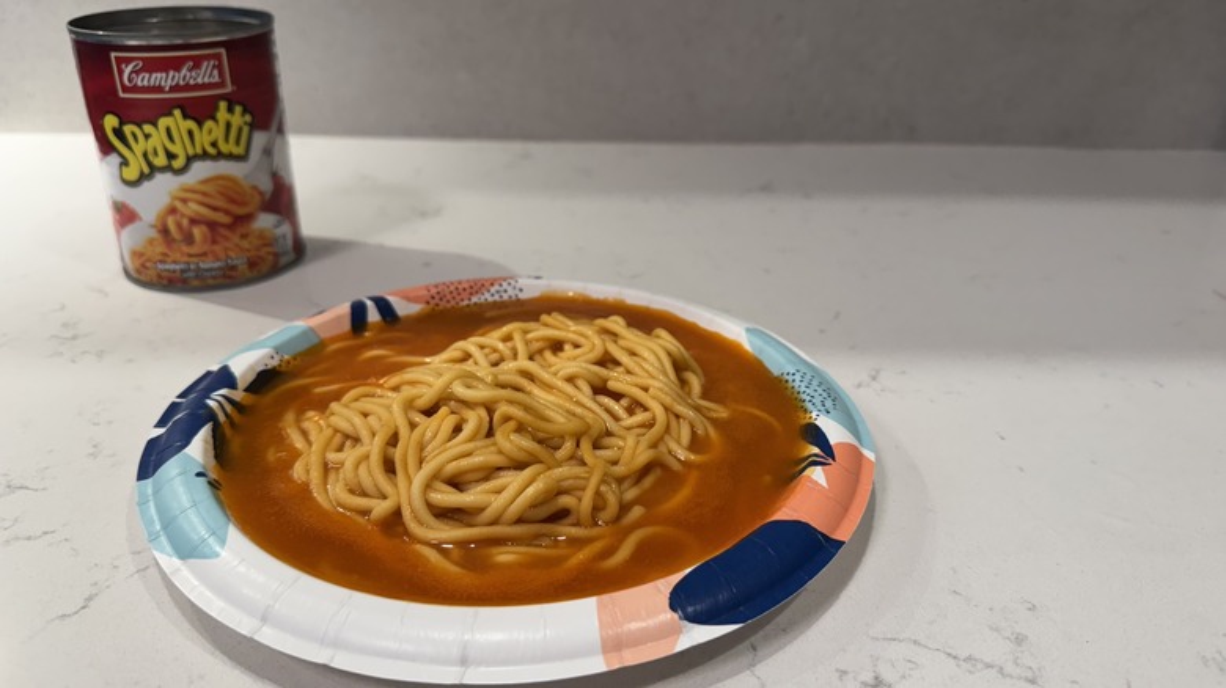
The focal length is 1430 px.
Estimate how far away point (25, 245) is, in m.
0.71
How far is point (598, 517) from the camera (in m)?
0.46
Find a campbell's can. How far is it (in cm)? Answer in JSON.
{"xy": [190, 142], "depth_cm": 59.5}
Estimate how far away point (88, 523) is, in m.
0.48
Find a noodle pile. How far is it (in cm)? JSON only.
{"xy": [510, 432], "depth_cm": 48.2}
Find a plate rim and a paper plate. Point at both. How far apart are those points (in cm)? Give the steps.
Plate rim: pixel (345, 603), depth ≈ 40.6 cm
Paper plate: pixel (489, 630), depth ≈ 40.0 cm
Offset in the image plane ≈ 4.2 cm
Depth offset = 40.6 − 40.0 = 0.6 cm
Straight-line distance = √(offset in the image plane² + depth offset²) = √(4.2² + 0.6²) = 4.2 cm
